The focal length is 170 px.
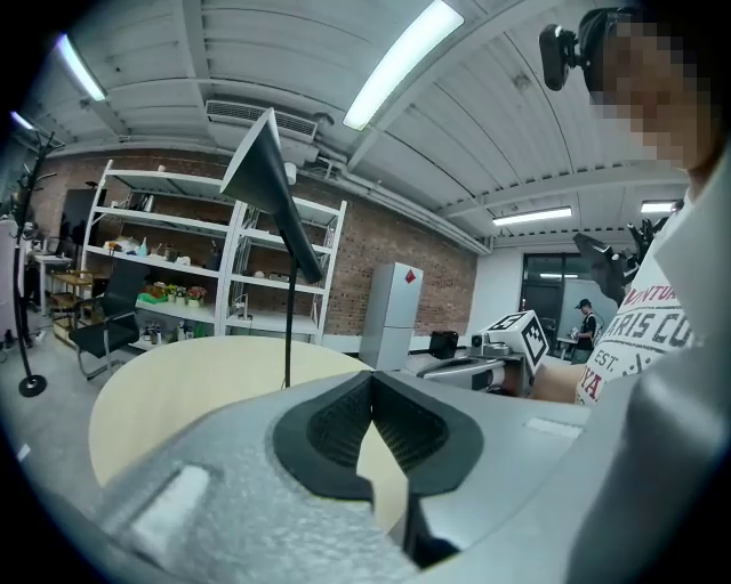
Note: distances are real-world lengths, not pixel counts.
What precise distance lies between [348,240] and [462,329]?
10.910ft

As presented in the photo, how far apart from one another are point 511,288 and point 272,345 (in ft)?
14.193

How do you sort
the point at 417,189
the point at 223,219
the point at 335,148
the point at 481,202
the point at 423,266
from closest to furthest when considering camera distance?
1. the point at 223,219
2. the point at 335,148
3. the point at 481,202
4. the point at 417,189
5. the point at 423,266

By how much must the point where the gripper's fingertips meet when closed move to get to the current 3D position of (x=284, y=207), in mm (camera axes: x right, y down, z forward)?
(-136, -183, 131)

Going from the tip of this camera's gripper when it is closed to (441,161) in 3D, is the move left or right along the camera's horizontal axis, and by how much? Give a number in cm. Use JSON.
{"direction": "right", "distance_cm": 91.3}

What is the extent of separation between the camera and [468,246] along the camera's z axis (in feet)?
11.228

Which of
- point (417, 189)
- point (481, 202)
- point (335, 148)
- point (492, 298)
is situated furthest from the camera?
point (492, 298)

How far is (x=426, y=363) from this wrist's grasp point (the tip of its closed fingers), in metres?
3.041

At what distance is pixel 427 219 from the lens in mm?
2662

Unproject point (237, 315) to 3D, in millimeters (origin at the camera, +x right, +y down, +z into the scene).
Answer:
(-1245, 256, 1417)

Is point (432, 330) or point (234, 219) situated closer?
point (234, 219)

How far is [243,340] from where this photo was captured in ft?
2.473

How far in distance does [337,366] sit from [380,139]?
2.265 meters

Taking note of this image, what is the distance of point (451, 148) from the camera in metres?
1.479

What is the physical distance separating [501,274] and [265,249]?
14.836ft

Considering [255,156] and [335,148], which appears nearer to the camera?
[255,156]

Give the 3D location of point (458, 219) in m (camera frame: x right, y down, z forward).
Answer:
(1.829, -1.382, 3.046)

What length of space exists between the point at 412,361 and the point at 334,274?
1.931 meters

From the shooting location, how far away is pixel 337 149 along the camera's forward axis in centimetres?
186.4

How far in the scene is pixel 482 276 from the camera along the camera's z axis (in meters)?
3.711

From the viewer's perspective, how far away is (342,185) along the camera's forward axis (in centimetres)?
207.2

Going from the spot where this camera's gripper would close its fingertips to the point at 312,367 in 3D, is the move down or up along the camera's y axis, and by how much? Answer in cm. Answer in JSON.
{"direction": "down", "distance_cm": 28.0}

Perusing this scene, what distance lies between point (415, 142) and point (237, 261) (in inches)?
94.73

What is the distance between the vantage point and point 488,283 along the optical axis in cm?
357.1

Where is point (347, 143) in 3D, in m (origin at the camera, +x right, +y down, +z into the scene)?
(-0.228, -1.786, 1.722)

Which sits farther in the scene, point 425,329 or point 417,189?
point 425,329

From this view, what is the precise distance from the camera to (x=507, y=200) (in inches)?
69.43
